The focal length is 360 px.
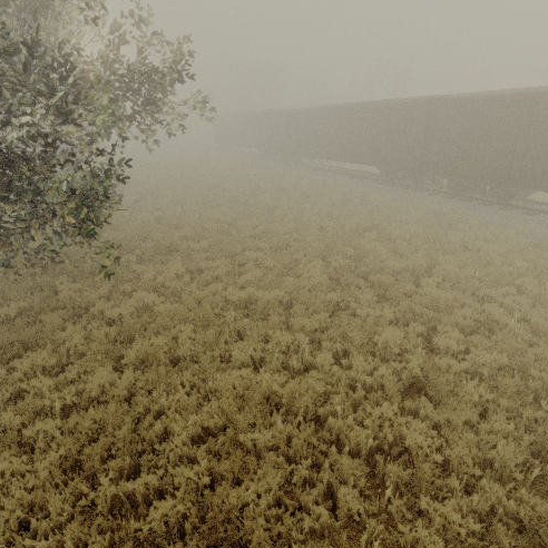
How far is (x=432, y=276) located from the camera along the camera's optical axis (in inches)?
415

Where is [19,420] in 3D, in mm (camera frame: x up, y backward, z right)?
(-2280, -5687, -3992)

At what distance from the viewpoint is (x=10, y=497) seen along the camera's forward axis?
470cm

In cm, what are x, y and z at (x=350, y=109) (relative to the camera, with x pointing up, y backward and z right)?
(1095, -2321, 505)

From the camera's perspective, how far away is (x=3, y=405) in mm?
6213

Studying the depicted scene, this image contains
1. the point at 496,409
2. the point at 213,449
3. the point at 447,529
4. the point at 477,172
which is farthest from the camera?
the point at 477,172

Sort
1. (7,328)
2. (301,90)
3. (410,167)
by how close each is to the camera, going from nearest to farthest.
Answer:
1. (7,328)
2. (410,167)
3. (301,90)

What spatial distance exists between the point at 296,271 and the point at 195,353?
4.86 m

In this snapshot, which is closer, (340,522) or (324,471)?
(340,522)

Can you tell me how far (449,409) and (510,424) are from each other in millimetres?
924

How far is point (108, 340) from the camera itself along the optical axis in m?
7.69

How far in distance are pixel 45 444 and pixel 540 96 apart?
724 inches

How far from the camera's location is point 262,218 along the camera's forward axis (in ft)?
52.7

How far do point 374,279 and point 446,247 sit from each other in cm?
410

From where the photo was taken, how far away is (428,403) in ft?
19.5

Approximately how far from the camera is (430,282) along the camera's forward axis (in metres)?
9.60

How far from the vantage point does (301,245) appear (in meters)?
13.4

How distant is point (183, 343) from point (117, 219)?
11206 mm

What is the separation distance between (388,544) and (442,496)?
0.97 meters

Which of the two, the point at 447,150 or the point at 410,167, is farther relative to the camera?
the point at 410,167

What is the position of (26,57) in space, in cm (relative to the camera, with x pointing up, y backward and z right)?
(373, -596, -426)

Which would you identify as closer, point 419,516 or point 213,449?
point 419,516

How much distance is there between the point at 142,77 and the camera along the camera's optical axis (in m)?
9.30
